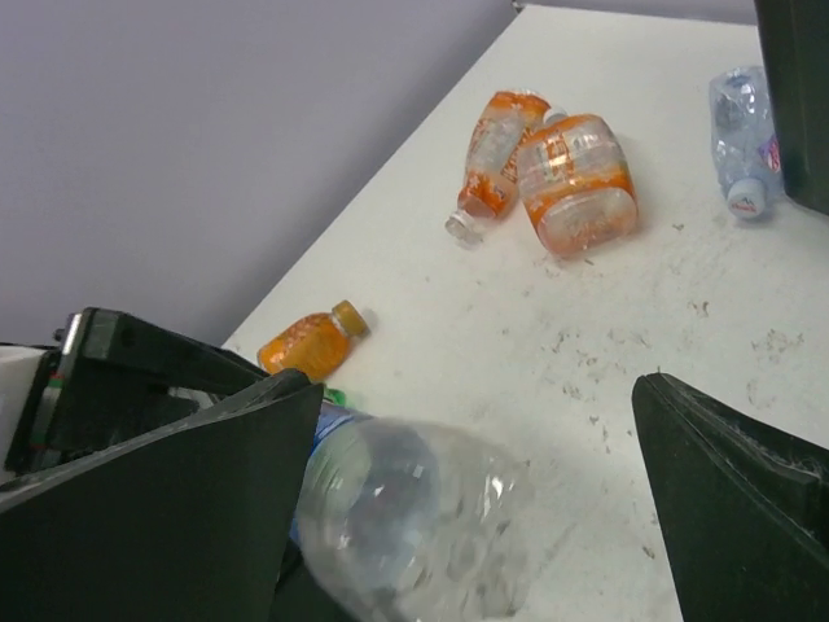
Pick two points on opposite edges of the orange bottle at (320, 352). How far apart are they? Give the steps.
Real span ≈ 6.9 cm
Endpoints: (297, 322), (334, 370)
Span in pixels = sqrt((334 - 297)^2 + (370 - 322)^2) = 61 px
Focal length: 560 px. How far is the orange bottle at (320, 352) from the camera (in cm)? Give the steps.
Depth = focal length * real span / span in pixels = 560 * 6.9 / 61 = 63.3 cm
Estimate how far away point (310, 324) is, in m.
0.619
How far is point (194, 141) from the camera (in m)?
0.678
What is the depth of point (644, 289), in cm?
52.6
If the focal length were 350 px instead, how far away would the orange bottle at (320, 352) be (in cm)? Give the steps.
Depth = focal length * real span / span in pixels = 350 * 6.9 / 61 = 39.6 cm
